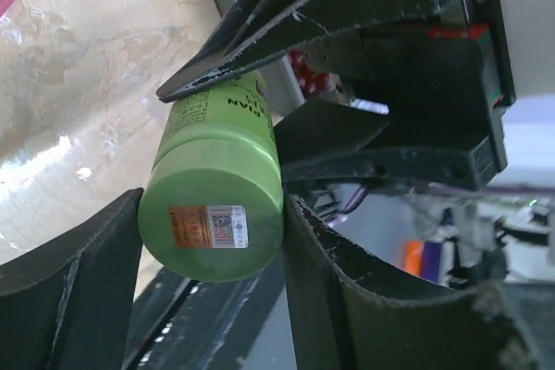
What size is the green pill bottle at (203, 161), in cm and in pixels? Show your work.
True size: about 7.4 cm
Edges: (192, 95), (223, 280)
Size in the image = sqrt((223 - 192)^2 + (280 - 95)^2) = 188 px
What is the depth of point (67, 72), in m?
0.271
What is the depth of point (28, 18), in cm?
25.2
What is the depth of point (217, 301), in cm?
37.5
